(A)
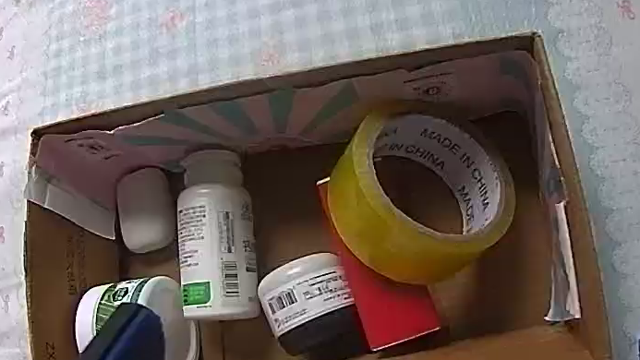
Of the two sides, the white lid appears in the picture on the left.
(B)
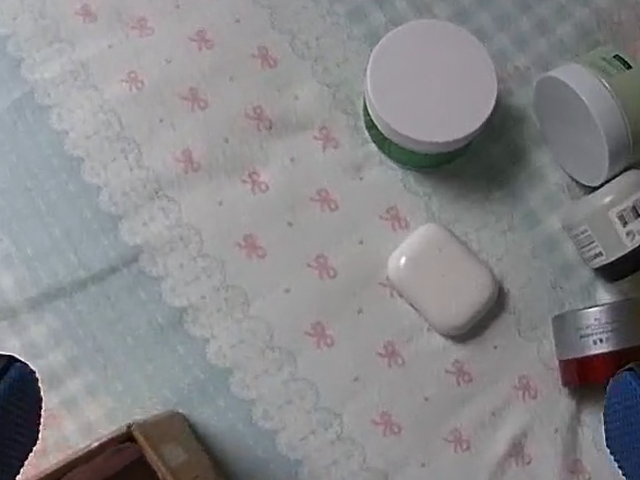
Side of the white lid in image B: right.
